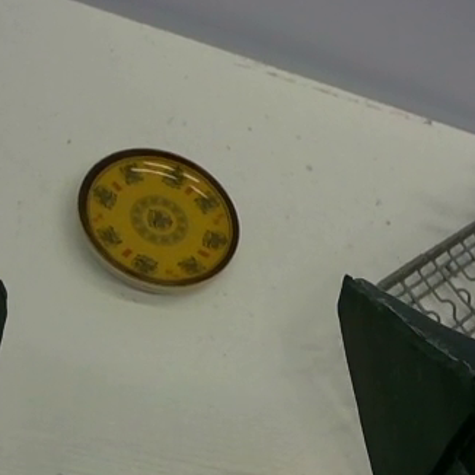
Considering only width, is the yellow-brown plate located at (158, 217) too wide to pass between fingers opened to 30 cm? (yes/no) no
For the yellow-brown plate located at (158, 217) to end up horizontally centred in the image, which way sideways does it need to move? right
